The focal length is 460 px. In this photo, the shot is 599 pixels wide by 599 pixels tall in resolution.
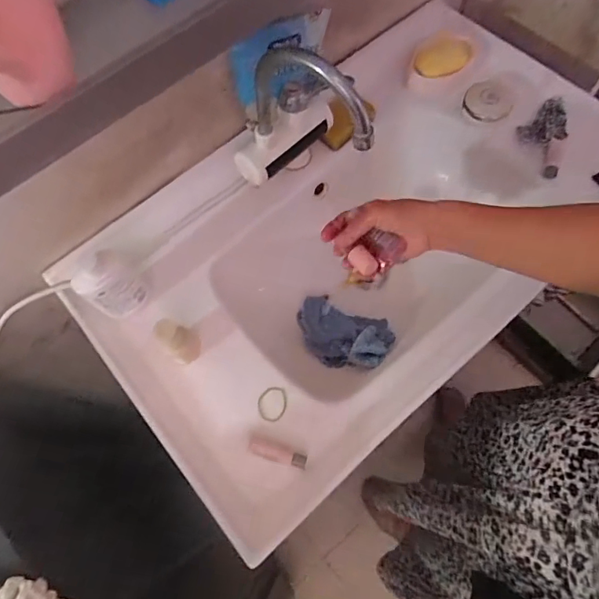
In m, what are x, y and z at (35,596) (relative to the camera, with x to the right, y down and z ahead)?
(-0.230, 0.258, 0.404)

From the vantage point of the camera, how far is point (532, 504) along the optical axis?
1.455 ft

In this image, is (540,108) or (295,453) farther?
(540,108)

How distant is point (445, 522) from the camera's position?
1.927 ft

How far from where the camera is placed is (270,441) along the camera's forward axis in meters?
0.55

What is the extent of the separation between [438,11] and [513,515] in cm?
75.9

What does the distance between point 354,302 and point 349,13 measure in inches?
16.93

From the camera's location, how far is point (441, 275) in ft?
2.29

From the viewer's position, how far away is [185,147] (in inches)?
24.75

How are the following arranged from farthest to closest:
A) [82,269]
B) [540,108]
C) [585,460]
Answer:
[540,108]
[82,269]
[585,460]

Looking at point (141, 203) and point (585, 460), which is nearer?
point (585, 460)

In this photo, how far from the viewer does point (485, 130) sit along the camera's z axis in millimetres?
716

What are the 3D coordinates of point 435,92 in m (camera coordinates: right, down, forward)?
(0.216, -0.330, 0.719)

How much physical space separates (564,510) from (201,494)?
0.36 m

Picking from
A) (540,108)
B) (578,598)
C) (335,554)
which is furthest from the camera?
(335,554)

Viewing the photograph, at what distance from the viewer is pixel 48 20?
32.0 centimetres

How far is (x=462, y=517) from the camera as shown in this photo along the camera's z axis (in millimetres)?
550

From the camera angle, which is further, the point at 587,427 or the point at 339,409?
the point at 339,409

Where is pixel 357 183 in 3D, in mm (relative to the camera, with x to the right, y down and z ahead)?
(96, -196, 763)

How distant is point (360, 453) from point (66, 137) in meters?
0.44

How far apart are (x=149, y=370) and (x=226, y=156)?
33.0 cm

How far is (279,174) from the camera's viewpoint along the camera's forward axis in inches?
27.36

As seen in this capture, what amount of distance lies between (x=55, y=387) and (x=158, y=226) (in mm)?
315
